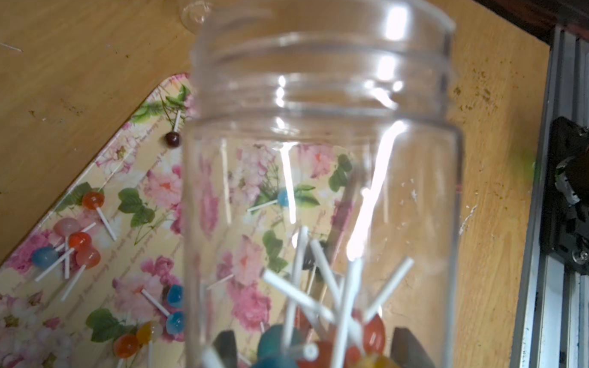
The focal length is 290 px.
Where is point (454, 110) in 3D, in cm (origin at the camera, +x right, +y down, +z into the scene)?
(20.7, -8.9, 36.1)

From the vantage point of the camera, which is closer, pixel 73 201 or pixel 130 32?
pixel 73 201

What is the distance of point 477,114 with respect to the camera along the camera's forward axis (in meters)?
0.368

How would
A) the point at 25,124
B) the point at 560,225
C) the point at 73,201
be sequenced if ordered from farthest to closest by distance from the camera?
1. the point at 560,225
2. the point at 25,124
3. the point at 73,201

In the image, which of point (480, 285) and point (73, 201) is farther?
point (480, 285)

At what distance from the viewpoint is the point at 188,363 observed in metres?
0.076

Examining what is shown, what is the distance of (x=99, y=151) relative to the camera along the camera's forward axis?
0.839 feet

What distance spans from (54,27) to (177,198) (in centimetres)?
21.5

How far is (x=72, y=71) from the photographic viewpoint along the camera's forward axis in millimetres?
282

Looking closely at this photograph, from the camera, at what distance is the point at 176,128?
0.901 feet

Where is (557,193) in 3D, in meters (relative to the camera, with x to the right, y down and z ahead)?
(0.311, 0.010, 0.326)

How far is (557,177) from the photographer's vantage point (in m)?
0.332

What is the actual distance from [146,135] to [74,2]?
174 millimetres

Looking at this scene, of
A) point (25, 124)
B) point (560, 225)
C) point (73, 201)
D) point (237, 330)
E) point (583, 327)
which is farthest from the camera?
point (560, 225)

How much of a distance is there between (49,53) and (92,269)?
0.205 metres

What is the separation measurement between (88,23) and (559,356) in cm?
55.9

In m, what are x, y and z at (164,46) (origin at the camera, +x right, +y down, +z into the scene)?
(-0.137, -0.137, 0.312)

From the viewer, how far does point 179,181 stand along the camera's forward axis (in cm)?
25.7

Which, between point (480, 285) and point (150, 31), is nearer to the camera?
point (480, 285)

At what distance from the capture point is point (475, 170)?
332mm

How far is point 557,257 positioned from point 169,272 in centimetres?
38.7

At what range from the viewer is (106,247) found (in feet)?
0.745

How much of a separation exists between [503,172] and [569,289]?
5.22 inches
